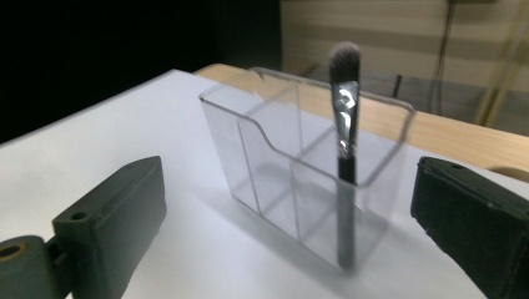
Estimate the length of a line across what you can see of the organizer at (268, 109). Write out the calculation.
Real size ≈ 11.2 cm
Edges: (278, 227), (313, 81)
Apparent size = √((313 − 278)² + (227 − 81)²) = 150 px
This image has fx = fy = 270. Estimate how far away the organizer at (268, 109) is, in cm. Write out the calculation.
Distance from the camera = focal length × real size ÷ apparent size = 270 × 11.2 ÷ 150 = 20.2 cm
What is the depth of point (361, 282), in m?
0.172
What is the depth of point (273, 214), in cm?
20.5
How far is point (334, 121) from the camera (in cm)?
17.0
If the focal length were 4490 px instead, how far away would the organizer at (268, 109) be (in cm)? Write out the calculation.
Distance from the camera = focal length × real size ÷ apparent size = 4490 × 11.2 ÷ 150 = 335.3 cm
